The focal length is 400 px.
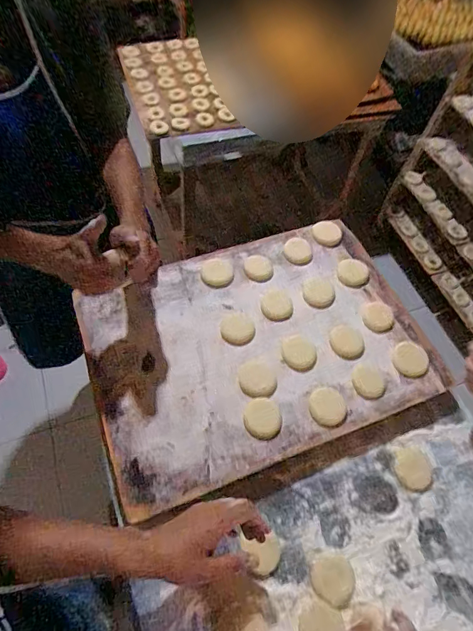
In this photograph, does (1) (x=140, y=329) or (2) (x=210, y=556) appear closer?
(2) (x=210, y=556)

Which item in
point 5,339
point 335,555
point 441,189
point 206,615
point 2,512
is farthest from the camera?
point 441,189

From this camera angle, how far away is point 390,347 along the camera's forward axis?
759mm

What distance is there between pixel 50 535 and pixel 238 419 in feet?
1.024

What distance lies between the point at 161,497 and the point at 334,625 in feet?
0.989

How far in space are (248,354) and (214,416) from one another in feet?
0.432

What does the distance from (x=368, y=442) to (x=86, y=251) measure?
0.565 m

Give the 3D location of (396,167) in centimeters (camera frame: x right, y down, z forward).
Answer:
(78.5, -72.7, 196.6)

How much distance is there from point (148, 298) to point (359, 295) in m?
0.415

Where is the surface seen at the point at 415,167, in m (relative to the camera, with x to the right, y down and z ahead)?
(0.814, -0.671, 1.815)

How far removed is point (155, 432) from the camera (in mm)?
645

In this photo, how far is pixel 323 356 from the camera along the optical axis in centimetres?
74.4

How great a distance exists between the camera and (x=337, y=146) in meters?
1.737

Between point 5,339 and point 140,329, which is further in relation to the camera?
point 5,339

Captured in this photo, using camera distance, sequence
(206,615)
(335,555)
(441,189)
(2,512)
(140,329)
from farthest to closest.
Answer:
(441,189) > (140,329) > (335,555) > (206,615) > (2,512)

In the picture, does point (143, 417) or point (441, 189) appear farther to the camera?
point (441, 189)

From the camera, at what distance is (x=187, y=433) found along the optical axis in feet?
2.126

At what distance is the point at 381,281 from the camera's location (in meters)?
0.842

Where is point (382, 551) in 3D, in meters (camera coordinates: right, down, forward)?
(0.228, 0.368, 0.622)

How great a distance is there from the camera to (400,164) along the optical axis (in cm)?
196.7

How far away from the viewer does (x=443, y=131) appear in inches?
63.86

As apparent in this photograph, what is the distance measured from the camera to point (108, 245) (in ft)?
1.965

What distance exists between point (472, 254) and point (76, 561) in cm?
178.5
